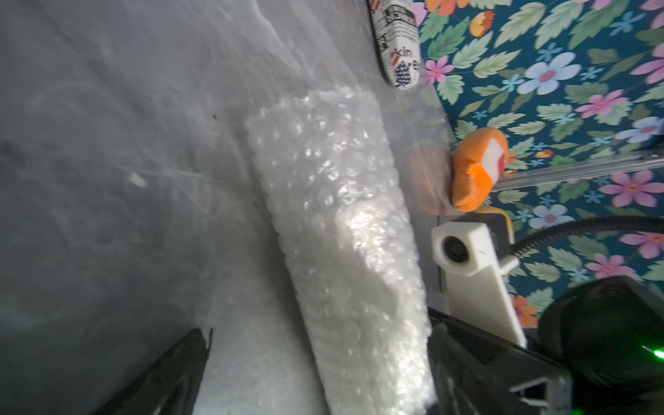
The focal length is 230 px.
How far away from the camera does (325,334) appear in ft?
0.38

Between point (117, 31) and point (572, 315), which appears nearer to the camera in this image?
point (117, 31)

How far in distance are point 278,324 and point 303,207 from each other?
0.07m

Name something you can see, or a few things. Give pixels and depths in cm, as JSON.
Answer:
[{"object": "can", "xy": [394, 43], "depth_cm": 25.5}, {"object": "vase", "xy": [363, 233], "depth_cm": 10.3}]

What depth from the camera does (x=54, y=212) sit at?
0.07 metres

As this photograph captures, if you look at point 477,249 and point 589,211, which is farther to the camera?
point 589,211

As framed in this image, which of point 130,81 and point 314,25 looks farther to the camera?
point 314,25

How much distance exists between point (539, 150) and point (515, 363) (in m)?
0.72

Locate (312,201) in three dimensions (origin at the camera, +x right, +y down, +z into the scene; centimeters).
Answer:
(-0.4, -0.3, 10.2)

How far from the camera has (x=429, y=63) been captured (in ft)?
1.54

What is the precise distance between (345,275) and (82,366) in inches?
3.74

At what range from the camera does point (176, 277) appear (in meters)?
0.10

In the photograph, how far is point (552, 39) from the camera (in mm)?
405

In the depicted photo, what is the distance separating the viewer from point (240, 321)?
0.11 meters

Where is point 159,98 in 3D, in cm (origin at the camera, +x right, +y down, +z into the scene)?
(-6.9, -4.4, 9.9)

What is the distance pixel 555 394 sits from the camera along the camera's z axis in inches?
4.59

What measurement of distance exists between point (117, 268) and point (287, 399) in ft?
0.34

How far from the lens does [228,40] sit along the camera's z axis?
0.13m
